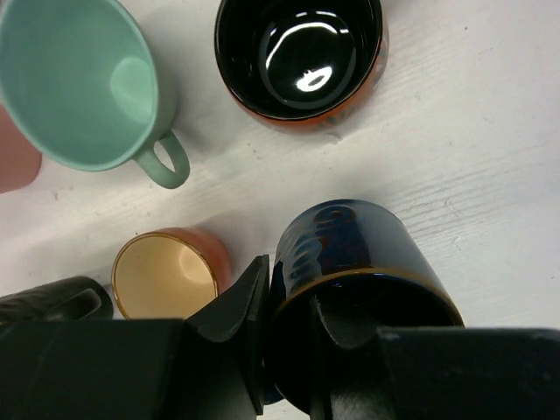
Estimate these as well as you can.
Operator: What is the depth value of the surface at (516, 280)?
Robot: Approximately 204 millimetres
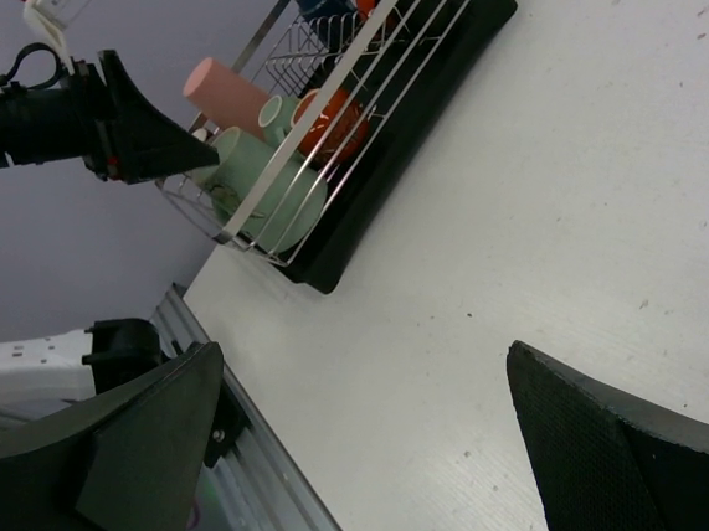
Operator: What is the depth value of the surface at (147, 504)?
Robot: Approximately 97 millimetres
